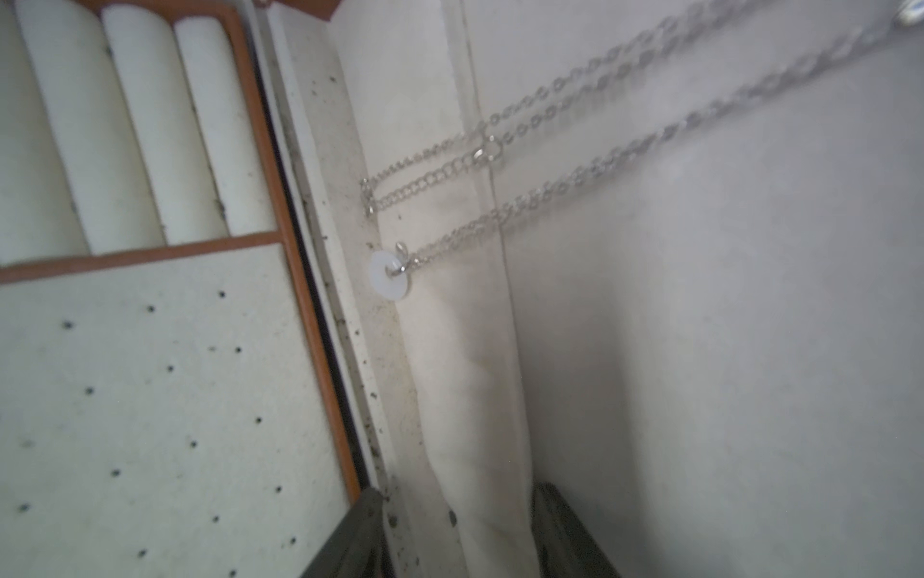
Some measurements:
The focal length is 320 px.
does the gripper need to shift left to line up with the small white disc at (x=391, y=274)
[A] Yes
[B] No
A
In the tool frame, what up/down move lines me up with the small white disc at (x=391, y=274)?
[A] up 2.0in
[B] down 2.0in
A
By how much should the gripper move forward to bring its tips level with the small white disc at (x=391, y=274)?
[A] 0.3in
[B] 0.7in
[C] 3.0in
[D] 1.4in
D
